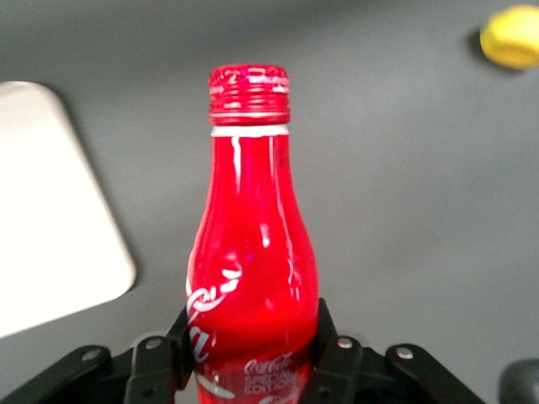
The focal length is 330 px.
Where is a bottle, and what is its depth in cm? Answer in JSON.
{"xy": [251, 284], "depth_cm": 10.5}
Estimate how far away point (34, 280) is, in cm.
38.7
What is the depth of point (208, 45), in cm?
35.8
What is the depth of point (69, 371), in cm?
9.3
